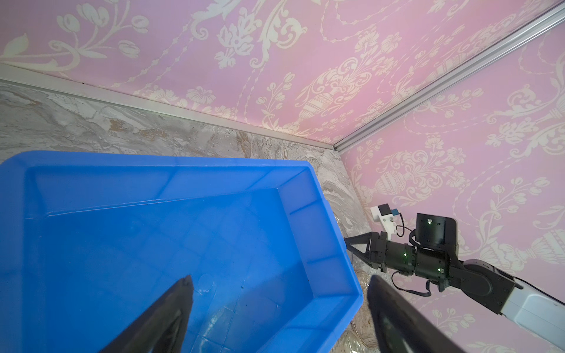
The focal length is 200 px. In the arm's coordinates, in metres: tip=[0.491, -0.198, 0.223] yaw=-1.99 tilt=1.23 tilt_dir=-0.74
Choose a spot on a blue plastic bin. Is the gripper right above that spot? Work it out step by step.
Blue plastic bin: at (112, 224)
Where the gripper would land: (153, 314)
Offset right in the picture ≈ -0.067 m
Offset up in the picture ≈ 0.074 m
Picture right, in the arm's axes = (cos(yaw), sin(yaw)) = (cos(-1.99), sin(-1.99)) = (-0.407, -0.913)
Picture up, in the arm's axes = (-sin(yaw), cos(yaw)) = (0.913, -0.407)
Move = offset right × picture right + offset up × picture up = -0.067 × (-0.407, -0.913) + 0.074 × (0.913, -0.407) = (0.095, 0.031) m
New position = tip + move = (0.491, -0.198) + (0.095, 0.031) = (0.586, -0.167) m
Distance to move = √(0.095² + 0.031²) = 0.100 m
Lined up (within 0.02 m)? 0.100 ≥ 0.02, so no
